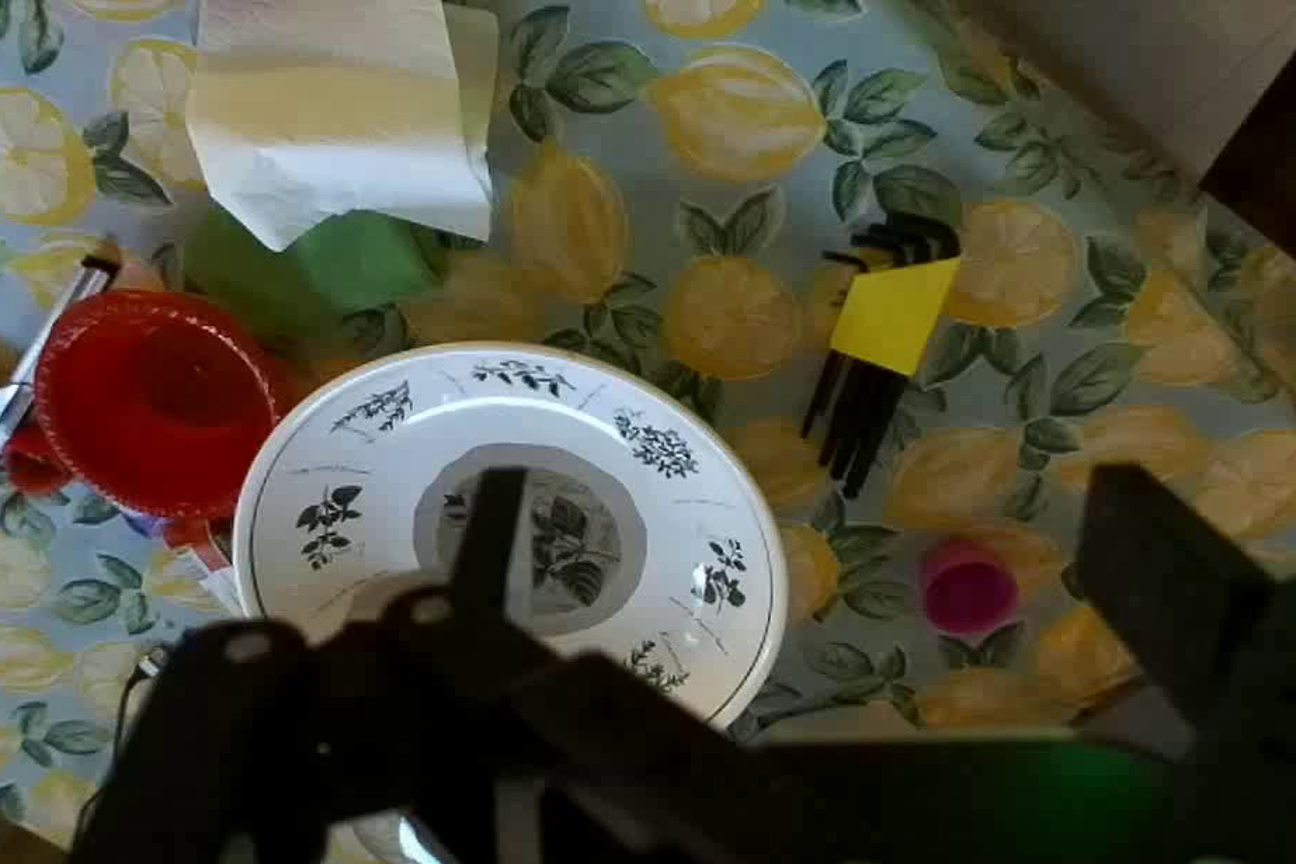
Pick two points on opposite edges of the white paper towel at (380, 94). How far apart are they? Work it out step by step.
Actual span ≈ 14.6 cm
Opposite edges: (190, 94), (492, 94)
Span in pixels = 492 − 190 = 302 px
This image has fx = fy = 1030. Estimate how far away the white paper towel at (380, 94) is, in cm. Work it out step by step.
Distance = focal length × actual span / span in pixels = 1030 × 14.6 / 302 = 49.8 cm
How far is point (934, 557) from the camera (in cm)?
65.7
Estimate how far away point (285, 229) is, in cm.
53.9
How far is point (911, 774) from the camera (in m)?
0.09
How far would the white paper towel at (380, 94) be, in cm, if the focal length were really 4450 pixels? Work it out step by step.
Distance = focal length × actual span / span in pixels = 4450 × 14.6 / 302 = 215.1 cm
